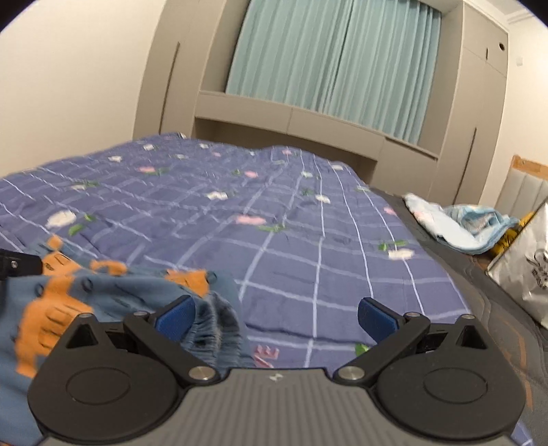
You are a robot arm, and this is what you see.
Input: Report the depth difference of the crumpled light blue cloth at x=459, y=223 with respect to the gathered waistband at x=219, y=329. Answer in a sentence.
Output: The distance from the camera to the crumpled light blue cloth at x=459, y=223 exceeds that to the gathered waistband at x=219, y=329 by 684 mm.
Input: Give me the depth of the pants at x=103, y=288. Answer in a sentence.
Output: In camera coordinates, the pants at x=103, y=288 has a depth of 131 mm.
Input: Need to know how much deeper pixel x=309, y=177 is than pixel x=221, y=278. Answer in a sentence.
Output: The depth gap between pixel x=221, y=278 and the farther pixel x=309, y=177 is 575 mm.
